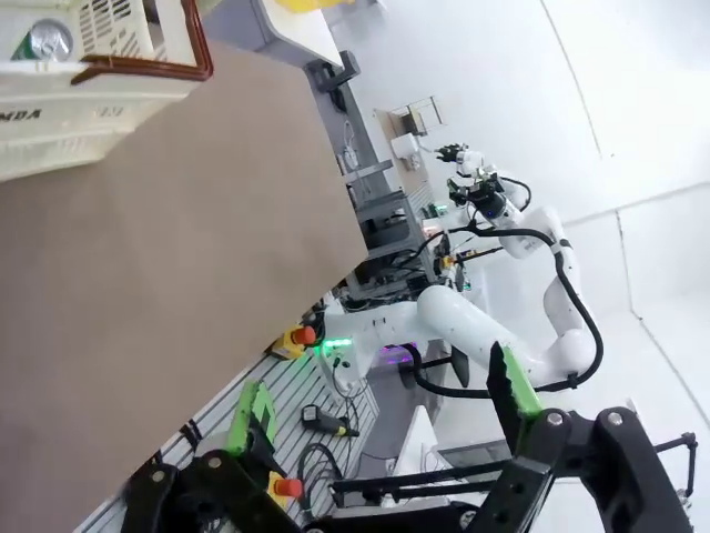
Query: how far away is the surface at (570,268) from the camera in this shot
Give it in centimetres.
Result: About 90 cm.
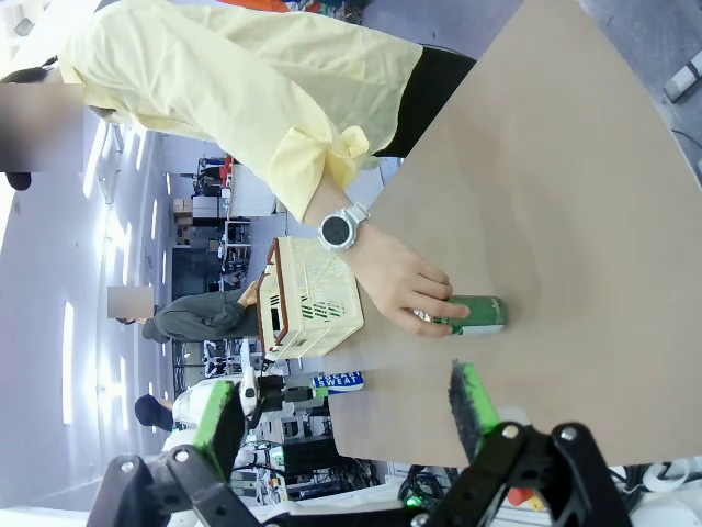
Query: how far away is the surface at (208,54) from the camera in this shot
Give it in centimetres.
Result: About 48 cm.
